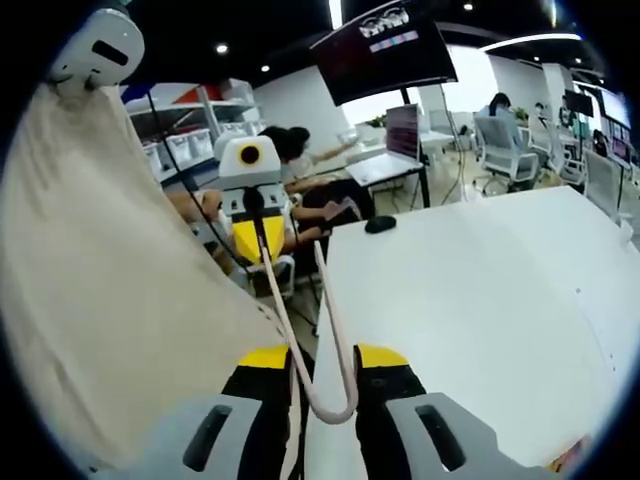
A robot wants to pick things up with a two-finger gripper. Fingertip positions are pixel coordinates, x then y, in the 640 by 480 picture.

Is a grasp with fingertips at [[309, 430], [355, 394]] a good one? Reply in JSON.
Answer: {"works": true}

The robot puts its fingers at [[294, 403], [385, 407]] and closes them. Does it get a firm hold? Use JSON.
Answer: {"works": true}

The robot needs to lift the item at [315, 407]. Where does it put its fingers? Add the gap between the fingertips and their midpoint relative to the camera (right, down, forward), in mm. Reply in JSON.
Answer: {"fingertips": [[312, 432], [352, 391]], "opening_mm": 33, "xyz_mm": [5, 88, 89]}

